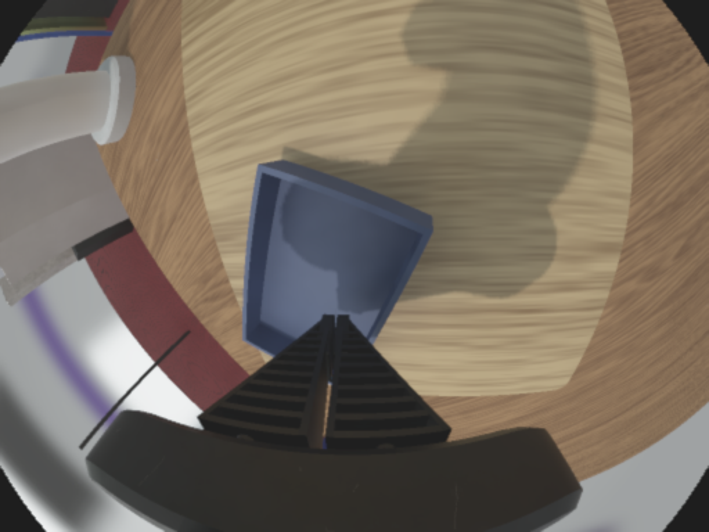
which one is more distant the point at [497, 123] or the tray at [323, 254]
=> The tray at [323, 254]
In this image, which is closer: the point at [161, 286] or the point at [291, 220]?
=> The point at [291, 220]
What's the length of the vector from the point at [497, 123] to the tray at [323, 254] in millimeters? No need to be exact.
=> 112 mm
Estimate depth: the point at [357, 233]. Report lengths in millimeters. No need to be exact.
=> 129 mm
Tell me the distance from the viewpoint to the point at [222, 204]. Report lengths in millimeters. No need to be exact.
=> 147 mm
